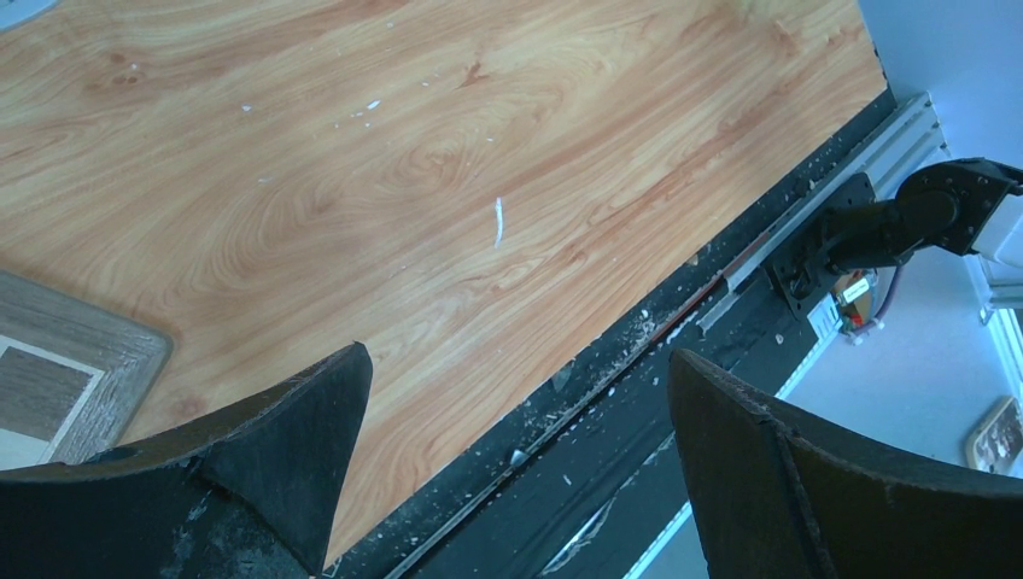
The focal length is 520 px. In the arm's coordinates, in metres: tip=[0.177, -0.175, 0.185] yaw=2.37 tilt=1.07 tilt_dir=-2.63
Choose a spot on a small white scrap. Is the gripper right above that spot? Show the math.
Small white scrap: at (498, 211)
Spot straight below the gripper: (377, 351)
Offset right in the image ≈ 0.078 m
Offset up in the image ≈ 0.094 m
Image right, in the arm's axes = (cos(yaw), sin(yaw)) = (cos(2.37), sin(2.37)) = (-0.717, 0.697)
Image up, in the arm's axes = (-sin(yaw), cos(yaw)) = (-0.697, -0.717)
Move = offset right * image right + offset up * image up = 0.078 * (-0.717, 0.697) + 0.094 * (-0.697, -0.717) = (-0.121, -0.013) m
Target = tip + move = (0.177, -0.175) + (-0.121, -0.013) = (0.056, -0.188) m
Length of the move = sqrt((-0.121)^2 + (-0.013)^2) = 0.122 m
Lined up (within 0.02 m)? 0.122 >= 0.02, so no
